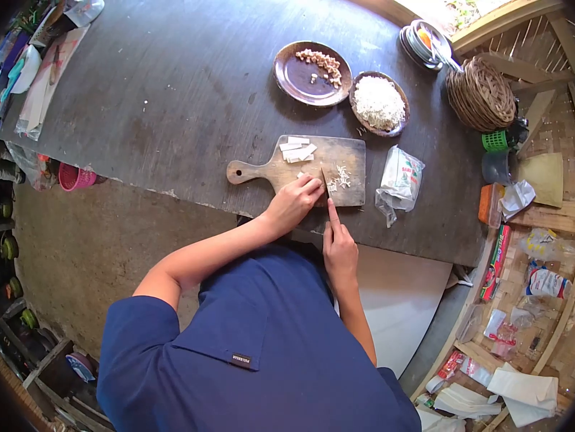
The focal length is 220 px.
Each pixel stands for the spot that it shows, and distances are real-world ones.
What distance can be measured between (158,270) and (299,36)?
0.650m

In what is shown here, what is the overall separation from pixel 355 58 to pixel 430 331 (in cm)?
114.8

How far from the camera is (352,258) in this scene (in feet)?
1.468

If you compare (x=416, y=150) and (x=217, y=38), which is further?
(x=416, y=150)

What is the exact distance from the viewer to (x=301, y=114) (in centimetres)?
47.9

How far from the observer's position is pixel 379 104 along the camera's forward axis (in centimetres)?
46.4

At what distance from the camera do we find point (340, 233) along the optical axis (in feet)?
1.469

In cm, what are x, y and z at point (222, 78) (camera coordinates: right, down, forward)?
(-15.7, -32.3, 43.5)

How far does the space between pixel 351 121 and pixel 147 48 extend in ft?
1.987

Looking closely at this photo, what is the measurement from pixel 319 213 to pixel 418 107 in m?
0.470

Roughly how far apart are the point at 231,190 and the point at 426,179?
1.789 feet

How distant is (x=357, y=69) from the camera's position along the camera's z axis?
48.2 centimetres

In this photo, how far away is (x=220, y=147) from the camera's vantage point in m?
0.458

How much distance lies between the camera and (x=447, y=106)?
55.4 cm

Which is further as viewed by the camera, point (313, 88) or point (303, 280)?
point (313, 88)

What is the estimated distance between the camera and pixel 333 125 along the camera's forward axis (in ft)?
1.624

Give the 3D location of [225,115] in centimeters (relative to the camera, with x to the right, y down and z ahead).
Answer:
(-14.3, -22.5, 45.0)

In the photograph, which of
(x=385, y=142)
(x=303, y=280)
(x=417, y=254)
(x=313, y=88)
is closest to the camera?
(x=303, y=280)

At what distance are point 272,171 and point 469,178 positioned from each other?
730 mm

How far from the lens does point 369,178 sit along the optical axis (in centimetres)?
52.6

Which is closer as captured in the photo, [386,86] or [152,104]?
[152,104]

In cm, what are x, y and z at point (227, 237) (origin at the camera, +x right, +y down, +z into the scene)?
(-11.6, 4.2, 41.4)

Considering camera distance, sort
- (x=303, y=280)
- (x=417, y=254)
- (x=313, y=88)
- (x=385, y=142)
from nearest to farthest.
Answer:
(x=303, y=280) < (x=313, y=88) < (x=385, y=142) < (x=417, y=254)
